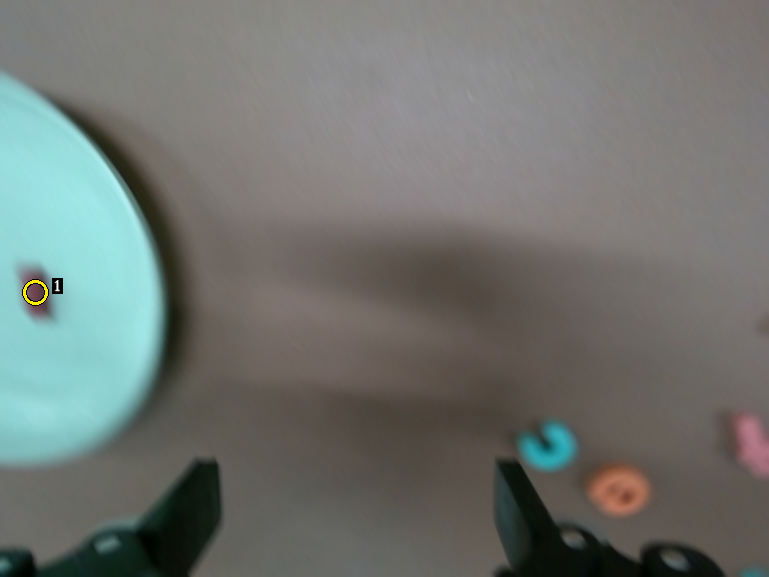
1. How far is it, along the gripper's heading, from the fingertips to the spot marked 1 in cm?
8.4
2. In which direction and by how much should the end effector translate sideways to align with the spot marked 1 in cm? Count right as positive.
-17.6
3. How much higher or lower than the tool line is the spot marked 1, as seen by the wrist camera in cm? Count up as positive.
5.6
